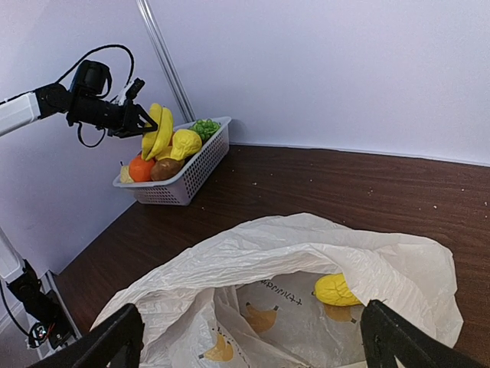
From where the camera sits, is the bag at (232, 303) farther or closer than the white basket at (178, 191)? closer
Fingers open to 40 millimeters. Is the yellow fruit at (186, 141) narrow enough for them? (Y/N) N
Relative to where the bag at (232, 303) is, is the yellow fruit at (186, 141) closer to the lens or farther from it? farther
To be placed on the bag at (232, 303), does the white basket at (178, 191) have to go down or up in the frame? down
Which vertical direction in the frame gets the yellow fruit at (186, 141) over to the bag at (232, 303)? down
